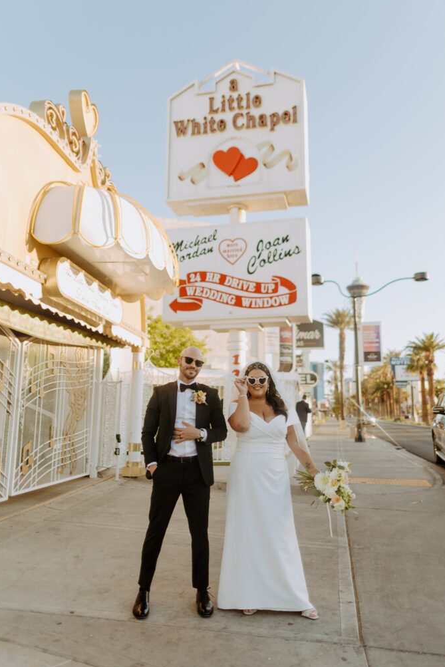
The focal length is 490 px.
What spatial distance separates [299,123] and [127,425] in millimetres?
9047

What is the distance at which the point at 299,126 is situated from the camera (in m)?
13.1

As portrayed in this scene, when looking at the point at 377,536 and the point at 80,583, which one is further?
the point at 377,536

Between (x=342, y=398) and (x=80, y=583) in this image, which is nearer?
(x=80, y=583)

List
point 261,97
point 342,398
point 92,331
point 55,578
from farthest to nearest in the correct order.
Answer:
point 342,398 > point 261,97 > point 92,331 > point 55,578

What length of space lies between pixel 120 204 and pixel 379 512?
611cm

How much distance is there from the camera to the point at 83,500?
7.95 metres

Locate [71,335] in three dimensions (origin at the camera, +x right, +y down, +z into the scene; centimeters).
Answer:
(-253, 3, 823)

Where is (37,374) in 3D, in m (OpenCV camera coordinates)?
(-3.12, 0.68, 8.28)

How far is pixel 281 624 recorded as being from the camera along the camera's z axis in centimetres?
360

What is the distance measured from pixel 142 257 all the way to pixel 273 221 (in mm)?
6237

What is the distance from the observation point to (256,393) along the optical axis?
4.02 meters

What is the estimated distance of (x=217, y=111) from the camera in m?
13.9

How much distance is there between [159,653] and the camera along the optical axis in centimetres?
315

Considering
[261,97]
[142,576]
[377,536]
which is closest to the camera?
[142,576]

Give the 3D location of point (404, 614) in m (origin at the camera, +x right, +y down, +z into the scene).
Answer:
(1.43, 2.21, 3.86)

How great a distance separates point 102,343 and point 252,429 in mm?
6339

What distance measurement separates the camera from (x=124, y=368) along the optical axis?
13.2 metres

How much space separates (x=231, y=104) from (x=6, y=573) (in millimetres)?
12867

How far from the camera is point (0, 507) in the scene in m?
7.20

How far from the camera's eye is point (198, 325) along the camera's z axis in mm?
13425

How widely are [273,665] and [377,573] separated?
2230 millimetres

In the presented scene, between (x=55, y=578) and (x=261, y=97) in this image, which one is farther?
(x=261, y=97)
